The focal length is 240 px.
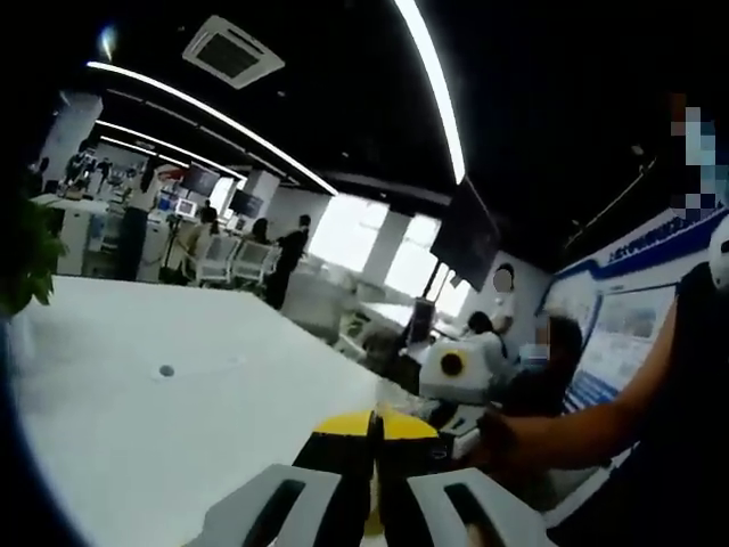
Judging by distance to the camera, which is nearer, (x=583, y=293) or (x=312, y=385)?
(x=312, y=385)

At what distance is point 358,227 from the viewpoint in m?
5.241

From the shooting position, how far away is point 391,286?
16.121ft

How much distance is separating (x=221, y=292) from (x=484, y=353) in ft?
3.863

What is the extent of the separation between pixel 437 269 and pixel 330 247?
458.6 cm

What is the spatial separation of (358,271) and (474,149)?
11.354 ft

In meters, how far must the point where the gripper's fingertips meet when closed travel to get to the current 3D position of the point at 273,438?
0.411

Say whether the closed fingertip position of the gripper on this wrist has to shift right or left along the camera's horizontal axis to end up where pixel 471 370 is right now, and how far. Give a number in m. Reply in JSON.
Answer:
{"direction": "right", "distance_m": 0.091}

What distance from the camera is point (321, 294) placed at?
1.660m

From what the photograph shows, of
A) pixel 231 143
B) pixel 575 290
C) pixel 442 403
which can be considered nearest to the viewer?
pixel 442 403

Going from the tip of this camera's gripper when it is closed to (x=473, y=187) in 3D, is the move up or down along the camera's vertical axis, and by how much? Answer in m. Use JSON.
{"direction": "up", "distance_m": 0.503}

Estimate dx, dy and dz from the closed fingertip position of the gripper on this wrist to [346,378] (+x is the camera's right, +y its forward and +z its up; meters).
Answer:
(-0.100, 0.669, -0.229)

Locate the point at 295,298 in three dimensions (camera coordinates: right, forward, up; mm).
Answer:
(-554, 1586, -4)

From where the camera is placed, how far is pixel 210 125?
2.945 metres

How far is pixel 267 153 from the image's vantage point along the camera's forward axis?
441.0cm

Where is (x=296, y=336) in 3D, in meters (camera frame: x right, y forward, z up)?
(-0.331, 0.953, -0.163)

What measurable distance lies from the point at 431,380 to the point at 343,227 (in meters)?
5.444

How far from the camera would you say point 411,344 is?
104.2cm

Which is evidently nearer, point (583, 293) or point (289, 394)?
point (289, 394)

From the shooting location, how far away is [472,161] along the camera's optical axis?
253.6cm

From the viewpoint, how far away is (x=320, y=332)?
1608 mm

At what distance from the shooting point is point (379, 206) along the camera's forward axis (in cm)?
513.9

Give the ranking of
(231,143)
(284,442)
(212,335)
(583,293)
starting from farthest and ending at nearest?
(231,143) → (583,293) → (212,335) → (284,442)

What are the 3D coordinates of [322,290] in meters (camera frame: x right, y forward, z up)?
(-0.378, 1.669, 0.051)

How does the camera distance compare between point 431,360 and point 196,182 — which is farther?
point 196,182

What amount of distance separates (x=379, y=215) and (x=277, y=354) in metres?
4.818

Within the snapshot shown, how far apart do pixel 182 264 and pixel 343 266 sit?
3532 mm
